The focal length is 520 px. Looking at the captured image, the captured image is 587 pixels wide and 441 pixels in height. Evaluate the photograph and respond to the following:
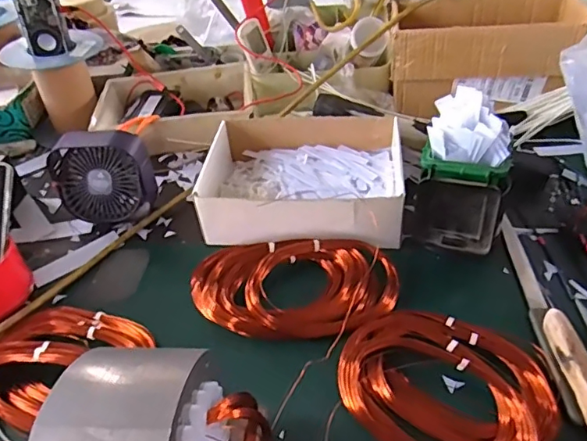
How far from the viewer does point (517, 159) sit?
0.660m

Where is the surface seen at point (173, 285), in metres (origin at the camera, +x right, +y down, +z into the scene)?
(-0.139, 0.075, 0.600)

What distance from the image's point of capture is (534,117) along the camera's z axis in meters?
0.735

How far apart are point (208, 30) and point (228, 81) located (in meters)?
0.194

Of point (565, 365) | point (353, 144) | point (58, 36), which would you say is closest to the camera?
point (565, 365)

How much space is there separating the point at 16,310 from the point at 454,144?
50.8 centimetres

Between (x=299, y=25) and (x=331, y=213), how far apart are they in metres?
0.444

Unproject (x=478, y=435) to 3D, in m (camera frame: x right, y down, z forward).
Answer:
(0.155, 0.180, 0.433)

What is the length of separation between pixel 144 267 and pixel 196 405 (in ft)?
1.183

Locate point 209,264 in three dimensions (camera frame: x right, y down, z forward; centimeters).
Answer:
(-9.7, 5.1, 59.8)

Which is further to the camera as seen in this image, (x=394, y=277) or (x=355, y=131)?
(x=355, y=131)

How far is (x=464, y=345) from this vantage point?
480 millimetres

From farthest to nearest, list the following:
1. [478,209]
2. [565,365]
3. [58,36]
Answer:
[58,36] → [478,209] → [565,365]

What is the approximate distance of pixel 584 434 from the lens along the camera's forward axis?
0.422 m

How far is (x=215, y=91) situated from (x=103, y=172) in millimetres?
316

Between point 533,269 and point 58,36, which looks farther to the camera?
point 58,36

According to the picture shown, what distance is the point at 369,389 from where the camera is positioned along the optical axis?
47.4 cm

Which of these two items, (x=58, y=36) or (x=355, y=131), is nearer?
(x=355, y=131)

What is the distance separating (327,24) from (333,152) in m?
0.309

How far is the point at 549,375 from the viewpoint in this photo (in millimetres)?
461

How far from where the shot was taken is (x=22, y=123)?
857 mm

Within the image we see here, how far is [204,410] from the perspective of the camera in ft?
0.999

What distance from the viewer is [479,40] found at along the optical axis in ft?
2.365
